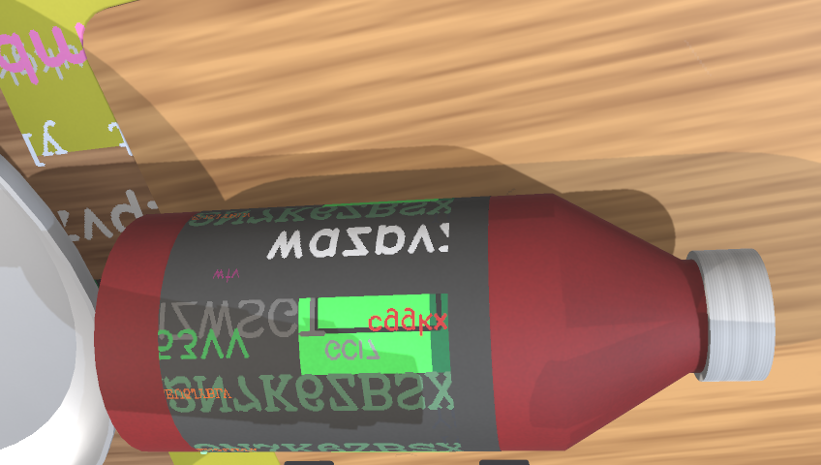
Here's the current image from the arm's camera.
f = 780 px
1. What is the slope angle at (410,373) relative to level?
19 degrees
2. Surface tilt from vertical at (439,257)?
24 degrees
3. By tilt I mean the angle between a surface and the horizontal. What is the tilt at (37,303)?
0 degrees
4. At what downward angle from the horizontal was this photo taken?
58 degrees
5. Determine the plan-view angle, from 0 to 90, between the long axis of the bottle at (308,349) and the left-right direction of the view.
7 degrees
